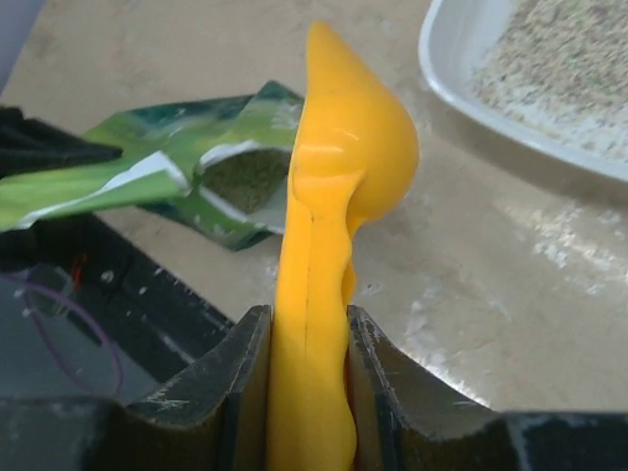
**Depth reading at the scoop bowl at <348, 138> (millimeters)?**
166

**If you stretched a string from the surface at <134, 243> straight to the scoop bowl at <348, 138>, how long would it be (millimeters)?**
481

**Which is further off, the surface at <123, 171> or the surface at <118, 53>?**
surface at <118, 53>

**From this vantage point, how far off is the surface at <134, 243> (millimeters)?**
587

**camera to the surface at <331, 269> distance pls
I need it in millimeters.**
139

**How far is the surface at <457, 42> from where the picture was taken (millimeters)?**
446

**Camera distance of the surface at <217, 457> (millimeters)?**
61

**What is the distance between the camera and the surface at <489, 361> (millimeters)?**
430

